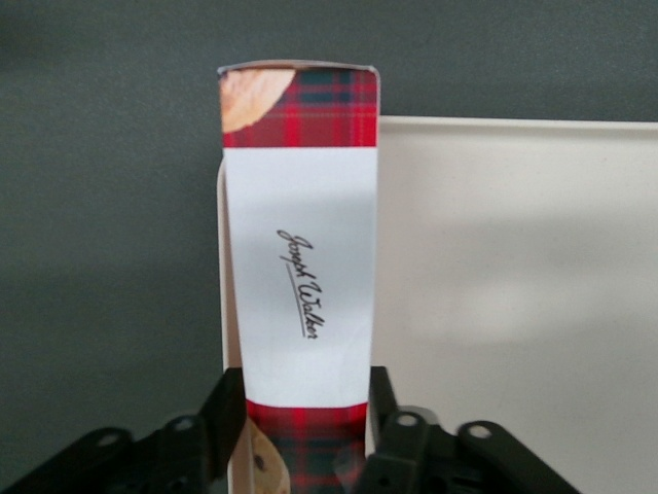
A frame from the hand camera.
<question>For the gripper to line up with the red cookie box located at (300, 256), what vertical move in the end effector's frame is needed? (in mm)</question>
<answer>Roughly 56 millimetres up.</answer>
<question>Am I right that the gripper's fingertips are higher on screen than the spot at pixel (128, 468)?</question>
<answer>Yes.</answer>
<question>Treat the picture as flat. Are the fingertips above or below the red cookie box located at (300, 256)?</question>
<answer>In the picture, the fingertips are below the red cookie box located at (300, 256).</answer>
